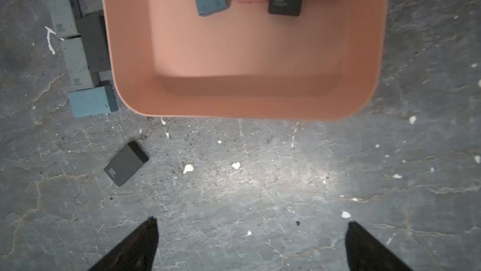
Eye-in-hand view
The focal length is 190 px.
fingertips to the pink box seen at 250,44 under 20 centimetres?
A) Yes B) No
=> A
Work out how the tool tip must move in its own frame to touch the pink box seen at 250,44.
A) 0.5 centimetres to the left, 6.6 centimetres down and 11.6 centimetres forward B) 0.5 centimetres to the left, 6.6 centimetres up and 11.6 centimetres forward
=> B
